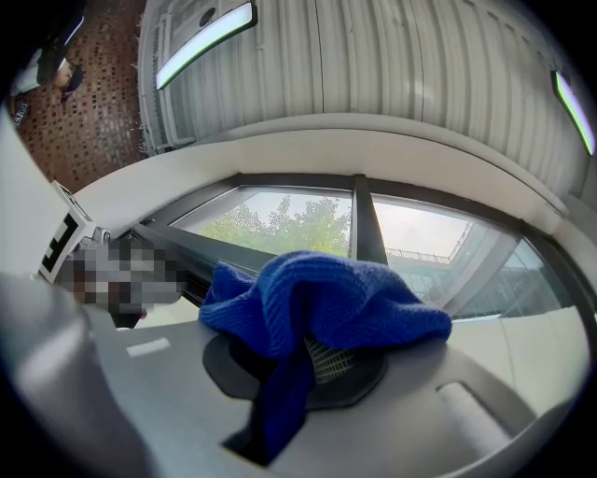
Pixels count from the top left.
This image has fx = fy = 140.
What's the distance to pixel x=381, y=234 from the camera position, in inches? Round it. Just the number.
13
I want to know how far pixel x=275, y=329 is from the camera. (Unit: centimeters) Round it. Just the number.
7
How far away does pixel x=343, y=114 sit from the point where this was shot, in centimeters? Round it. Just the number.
71
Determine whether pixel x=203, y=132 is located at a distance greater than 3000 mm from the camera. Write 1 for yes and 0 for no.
0
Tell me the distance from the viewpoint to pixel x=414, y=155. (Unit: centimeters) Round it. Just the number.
63
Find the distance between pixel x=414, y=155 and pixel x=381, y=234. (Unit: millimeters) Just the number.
745
